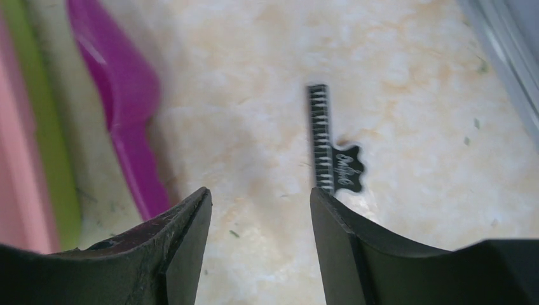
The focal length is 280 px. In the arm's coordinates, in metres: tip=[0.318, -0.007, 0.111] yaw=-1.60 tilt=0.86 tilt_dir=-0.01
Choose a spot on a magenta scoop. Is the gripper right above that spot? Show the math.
Magenta scoop: pixel (124, 75)
Spot straight below the gripper: (266, 176)
Offset right in the picture ≈ -0.097 m
Offset up in the picture ≈ 0.074 m
Picture right, in the arm's axes = (cos(yaw), sin(yaw)) = (cos(-1.60), sin(-1.60)) = (-0.029, -1.000)
Picture up, in the arm's axes = (-sin(yaw), cos(yaw)) = (1.000, -0.029)
Move = offset right · picture right + offset up · picture up = -0.097 · (-0.029, -1.000) + 0.074 · (1.000, -0.029) = (0.077, 0.095) m
New position = tip + move = (0.318, -0.007) + (0.077, 0.095) = (0.395, 0.088) m
Length of the move = √(0.077² + 0.095²) = 0.122 m
Lined up (within 0.02 m)? 0.122 ≥ 0.02, so no
